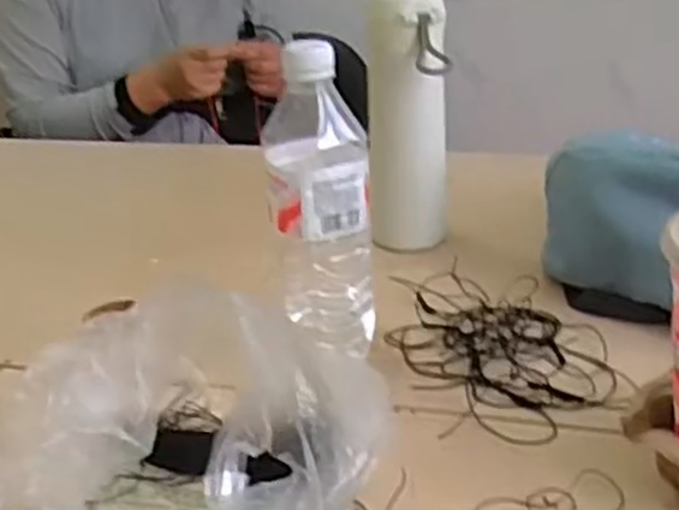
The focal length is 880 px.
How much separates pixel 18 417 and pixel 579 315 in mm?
409

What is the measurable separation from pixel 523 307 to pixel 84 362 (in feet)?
1.097

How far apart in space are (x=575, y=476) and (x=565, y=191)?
0.832 ft

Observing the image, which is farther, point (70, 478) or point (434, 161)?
point (434, 161)

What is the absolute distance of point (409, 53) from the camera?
28.56 inches

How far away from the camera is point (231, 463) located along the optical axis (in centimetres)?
46.6

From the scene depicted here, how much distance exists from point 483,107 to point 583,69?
9.02 inches

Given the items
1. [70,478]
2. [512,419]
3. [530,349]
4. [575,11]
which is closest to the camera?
[70,478]

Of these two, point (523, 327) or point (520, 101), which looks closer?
point (523, 327)

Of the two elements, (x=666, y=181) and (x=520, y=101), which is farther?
(x=520, y=101)

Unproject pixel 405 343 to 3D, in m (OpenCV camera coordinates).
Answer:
(0.050, 0.066, 0.658)

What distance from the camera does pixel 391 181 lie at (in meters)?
0.788

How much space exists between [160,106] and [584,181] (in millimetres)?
790

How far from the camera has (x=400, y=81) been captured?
739 millimetres

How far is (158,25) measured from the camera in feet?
4.628

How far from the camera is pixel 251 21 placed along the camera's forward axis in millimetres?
1505

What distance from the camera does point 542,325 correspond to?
0.650m

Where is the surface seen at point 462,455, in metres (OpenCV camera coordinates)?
(0.075, 0.122, 0.533)

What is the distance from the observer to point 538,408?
572 mm

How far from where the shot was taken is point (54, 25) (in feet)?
4.492

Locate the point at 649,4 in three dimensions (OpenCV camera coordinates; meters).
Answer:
(0.568, -0.459, 1.595)

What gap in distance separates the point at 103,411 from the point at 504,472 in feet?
0.768

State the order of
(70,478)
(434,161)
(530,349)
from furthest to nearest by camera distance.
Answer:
(434,161)
(530,349)
(70,478)
